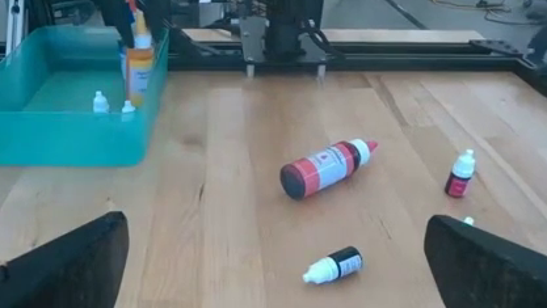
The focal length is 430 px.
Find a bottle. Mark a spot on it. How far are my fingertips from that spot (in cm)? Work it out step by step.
Where the fingertips would meet: at (279, 237), depth ≈ 10.9 cm
Bottle: at (322, 169), depth ≈ 40.0 cm
Forward = object depth − fingertip depth = 40.0 − 10.9 = 29.1 cm
Right of the fingertips ≈ 6.8 cm
Down from the fingertips ≈ -1.5 cm
Total distance = √(forward² + right² + down²) = √(29.1² + 6.8² + (-1.5)²) = 29.9 cm
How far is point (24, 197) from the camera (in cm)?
40.1
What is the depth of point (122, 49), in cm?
49.1
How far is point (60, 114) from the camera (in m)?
0.401
